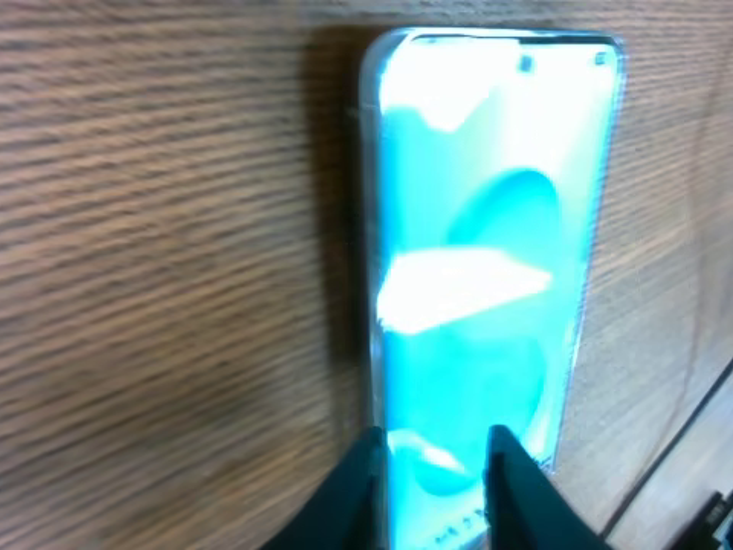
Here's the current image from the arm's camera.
Up or down, and how much, to bring the fingers in line with the phone at (489, 104) in the wrist camera picture? No need to be exact.

61 mm up

Along the approach vector, what's the offset from the TCP to the phone at (489, 104)? No need to be exact.

23 mm

How far do the fingertips need to slide left or right to match up with the phone at (489, 104)? No need to be exact.

10 mm right

